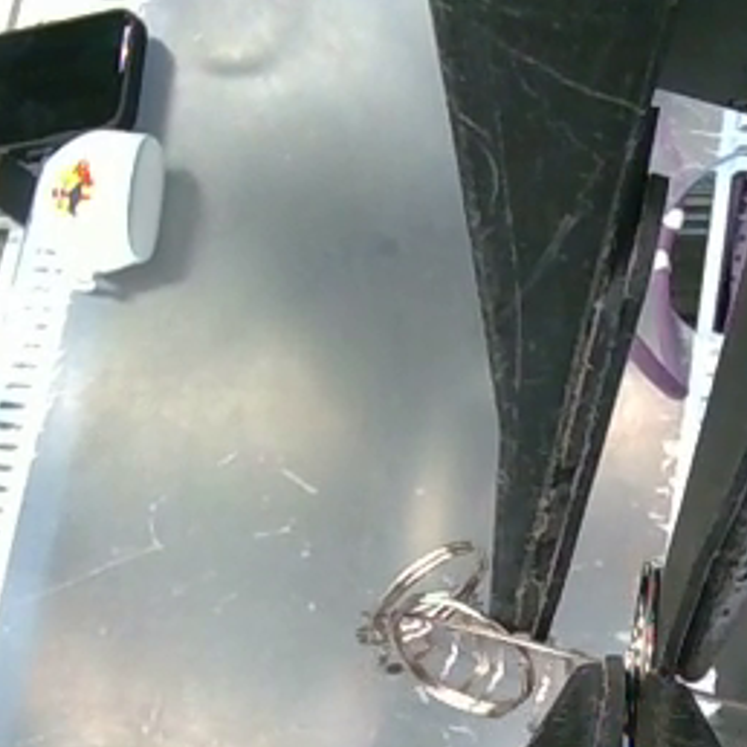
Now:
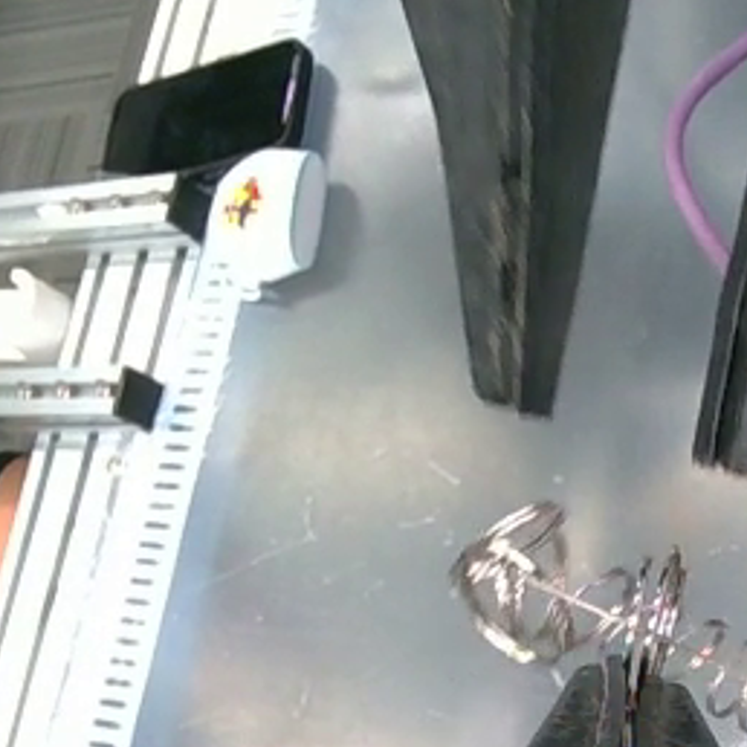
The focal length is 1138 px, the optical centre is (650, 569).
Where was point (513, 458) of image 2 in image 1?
[374, 468]
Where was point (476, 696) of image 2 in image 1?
[338, 712]
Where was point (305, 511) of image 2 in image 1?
[149, 517]
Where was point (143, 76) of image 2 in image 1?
out of view
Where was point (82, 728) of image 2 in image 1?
out of view
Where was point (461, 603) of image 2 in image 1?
[320, 616]
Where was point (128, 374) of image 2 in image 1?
out of view
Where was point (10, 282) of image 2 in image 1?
out of view
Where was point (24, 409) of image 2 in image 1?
out of view
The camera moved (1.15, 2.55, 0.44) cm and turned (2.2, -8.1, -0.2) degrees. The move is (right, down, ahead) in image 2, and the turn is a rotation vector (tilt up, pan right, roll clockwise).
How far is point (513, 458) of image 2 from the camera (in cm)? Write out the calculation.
In image 1: (374, 468)
Lens distortion: small
With the camera's turn undone = (374, 468) rotated by (-2.2, 8.1, 0.2) degrees = (541, 513)
Shift in y = 513 − 458 = 55 px
Pixels from centre = 513 − 569 = -56 px
Depth = (focal length × move down − pixels from centre × move ahead) ÷ shift = (1138 × 2.55 − (-56) × 0.44) ÷ 55 = (2901.9 − (-24.64)) ÷ 55 = 2926.54 ÷ 55 = 53.2 cm
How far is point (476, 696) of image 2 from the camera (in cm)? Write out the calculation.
In image 1: (338, 712)
Lens distortion: small
With the camera's turn undone = (338, 712) rotated by (-2.2, 8.1, 0.2) degrees = (504, 751)
Shift in y = 751 − 696 = 55 px
Pixels from centre = 751 − 569 = 182 px
Depth = (focal length × move down − pixels from centre × move ahead) ÷ shift = (1138 × 2.55 − 182 × 0.44) ÷ 55 = (2901.9 − 80.08) ÷ 55 = 2821.82 ÷ 55 = 51.3 cm
